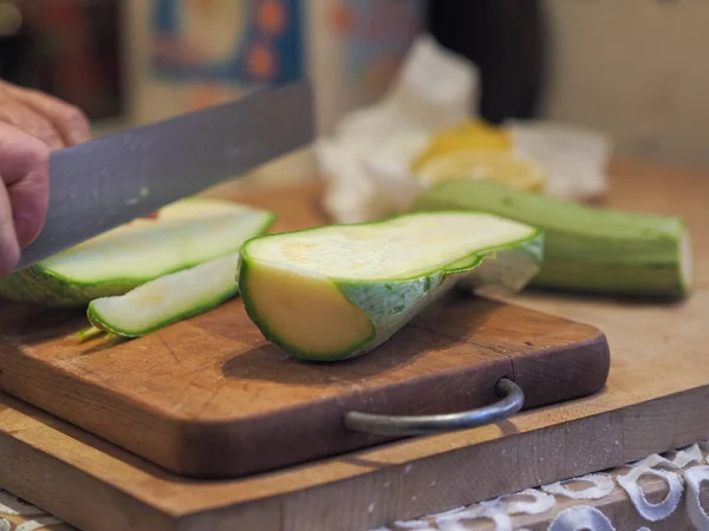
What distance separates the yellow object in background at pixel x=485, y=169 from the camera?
127.1cm.

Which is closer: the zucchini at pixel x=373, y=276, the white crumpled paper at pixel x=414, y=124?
The zucchini.

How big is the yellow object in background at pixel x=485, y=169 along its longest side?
9.0cm.

